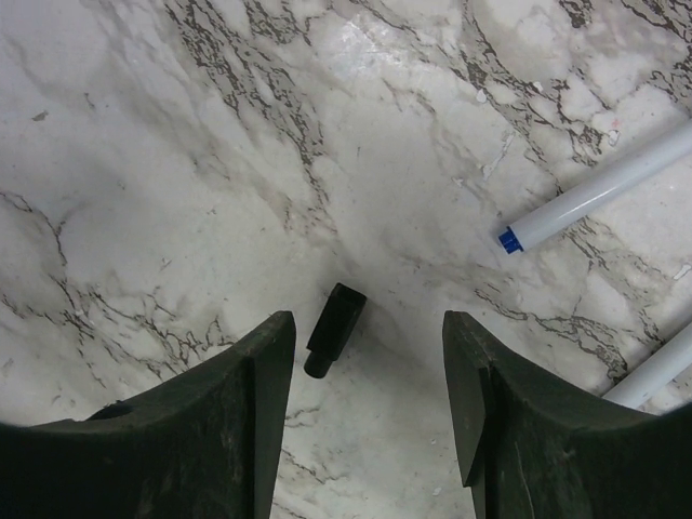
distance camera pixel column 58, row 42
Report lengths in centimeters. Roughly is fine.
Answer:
around 16cm
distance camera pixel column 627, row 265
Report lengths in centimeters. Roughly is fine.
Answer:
around 15cm
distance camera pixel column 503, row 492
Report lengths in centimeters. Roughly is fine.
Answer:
around 7cm
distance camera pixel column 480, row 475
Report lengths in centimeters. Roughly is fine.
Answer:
around 9cm
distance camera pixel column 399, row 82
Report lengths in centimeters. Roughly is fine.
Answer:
around 15cm
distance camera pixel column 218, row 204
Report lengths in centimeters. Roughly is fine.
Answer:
around 17cm
